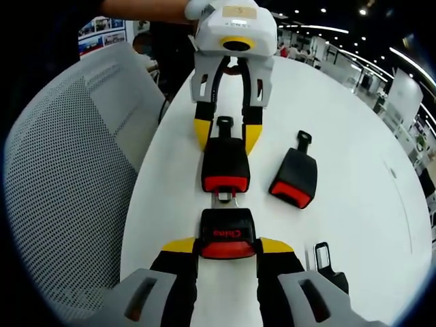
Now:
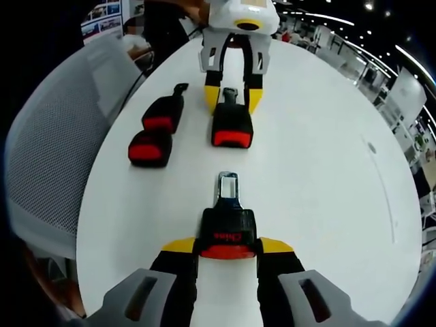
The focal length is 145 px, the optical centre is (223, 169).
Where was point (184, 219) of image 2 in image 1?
hidden
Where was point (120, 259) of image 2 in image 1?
out of view
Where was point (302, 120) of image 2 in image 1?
[347, 159]
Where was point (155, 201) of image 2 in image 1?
[245, 278]
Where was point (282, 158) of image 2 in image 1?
[343, 206]
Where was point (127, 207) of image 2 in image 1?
[206, 289]
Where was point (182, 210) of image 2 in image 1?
hidden
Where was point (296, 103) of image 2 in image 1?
[337, 138]
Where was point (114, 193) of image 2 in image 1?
hidden
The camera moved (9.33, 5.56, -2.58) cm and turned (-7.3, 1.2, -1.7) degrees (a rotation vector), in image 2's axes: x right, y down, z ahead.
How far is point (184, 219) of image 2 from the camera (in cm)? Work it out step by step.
In image 1: hidden, so can't triangulate
Depth by eye ≈ 14.4 cm
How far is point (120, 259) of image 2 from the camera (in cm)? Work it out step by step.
In image 1: out of view, so can't triangulate
Depth by eye ≈ 11.0 cm
